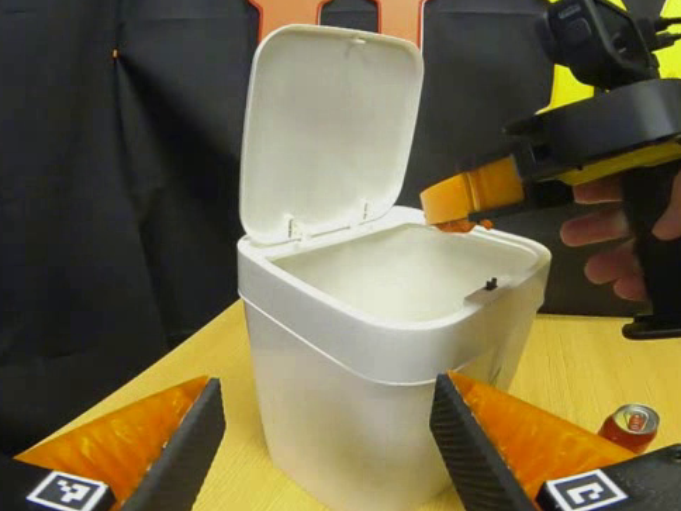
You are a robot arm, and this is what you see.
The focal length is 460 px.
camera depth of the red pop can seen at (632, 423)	33.4 cm
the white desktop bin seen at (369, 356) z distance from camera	23.4 cm
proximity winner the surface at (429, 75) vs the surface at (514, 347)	the surface at (514, 347)
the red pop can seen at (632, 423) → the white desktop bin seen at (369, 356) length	30.3 cm
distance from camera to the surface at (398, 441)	27.2 cm
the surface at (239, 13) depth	62.5 cm
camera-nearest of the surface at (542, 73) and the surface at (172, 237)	the surface at (542, 73)
